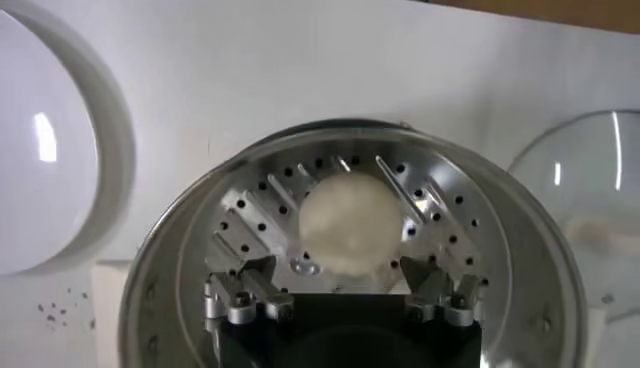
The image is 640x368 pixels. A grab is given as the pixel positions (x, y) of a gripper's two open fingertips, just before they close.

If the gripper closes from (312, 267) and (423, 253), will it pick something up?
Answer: No

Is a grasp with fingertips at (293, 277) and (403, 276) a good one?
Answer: No

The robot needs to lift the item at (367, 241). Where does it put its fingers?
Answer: [[291, 234], [408, 206]]

